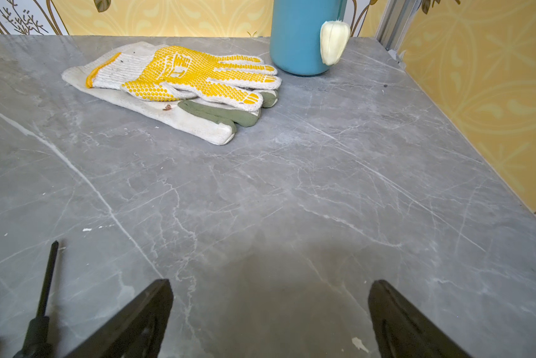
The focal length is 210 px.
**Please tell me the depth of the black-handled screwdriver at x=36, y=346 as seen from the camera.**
about 11.9 centimetres

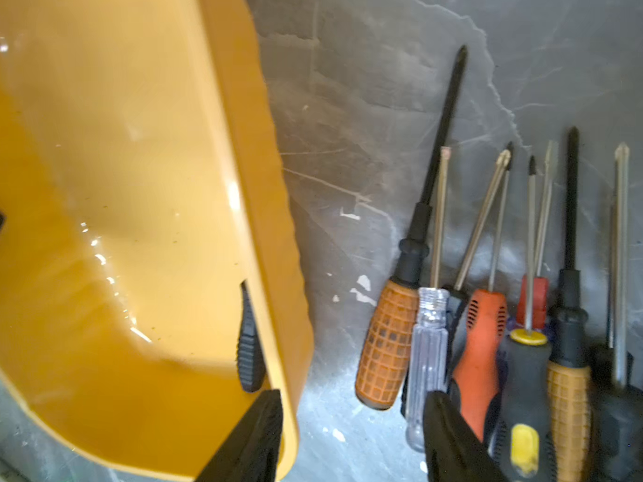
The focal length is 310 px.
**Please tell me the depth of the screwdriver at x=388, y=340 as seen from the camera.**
about 16.5 centimetres

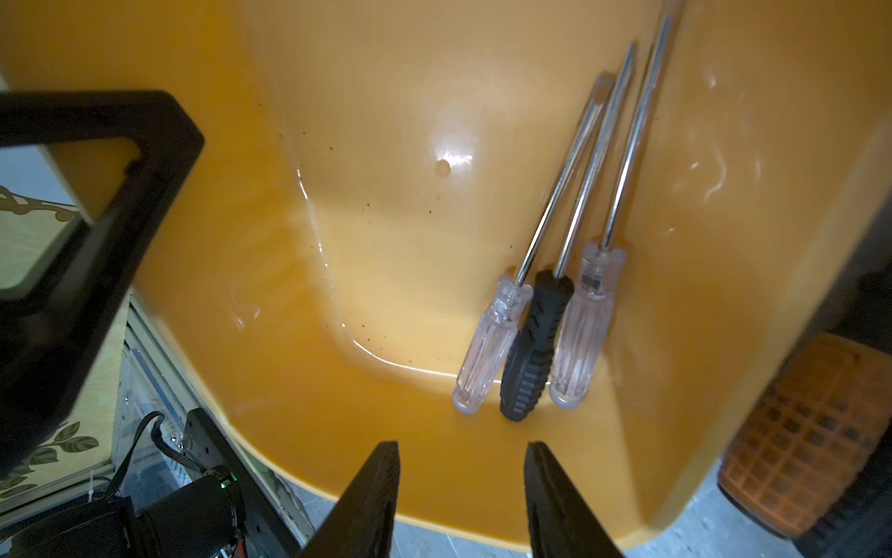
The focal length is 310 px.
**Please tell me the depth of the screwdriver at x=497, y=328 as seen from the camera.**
about 14.3 centimetres

